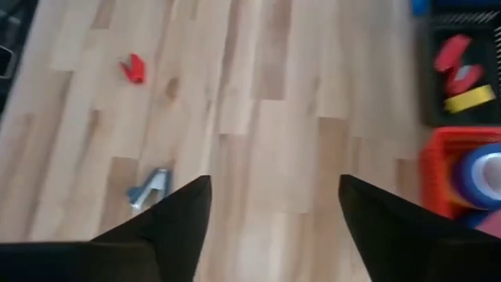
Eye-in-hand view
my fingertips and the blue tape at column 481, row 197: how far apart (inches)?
9.4 in
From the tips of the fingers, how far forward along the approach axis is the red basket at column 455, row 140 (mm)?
144 mm
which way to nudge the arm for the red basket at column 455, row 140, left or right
right
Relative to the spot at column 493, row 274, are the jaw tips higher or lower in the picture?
higher
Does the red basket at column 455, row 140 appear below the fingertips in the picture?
no
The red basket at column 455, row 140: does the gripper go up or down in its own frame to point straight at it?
down
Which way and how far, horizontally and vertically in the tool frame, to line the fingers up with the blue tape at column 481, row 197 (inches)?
right: 7.9 in, then down: 2.9 in
